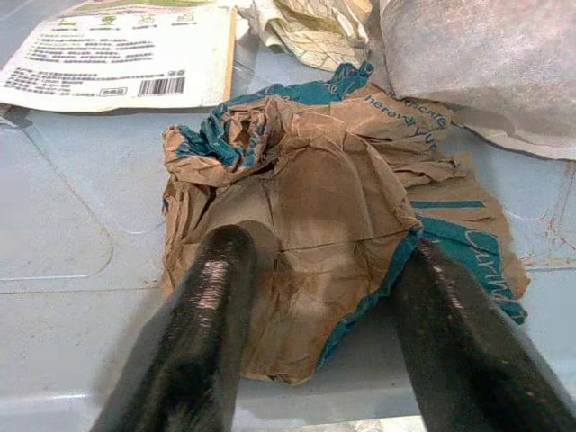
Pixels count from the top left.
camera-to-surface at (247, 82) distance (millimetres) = 195
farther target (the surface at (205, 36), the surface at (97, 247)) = surface at (205, 36)
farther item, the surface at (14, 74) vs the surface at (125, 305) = surface at (14, 74)
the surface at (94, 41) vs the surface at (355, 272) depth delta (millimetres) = 89
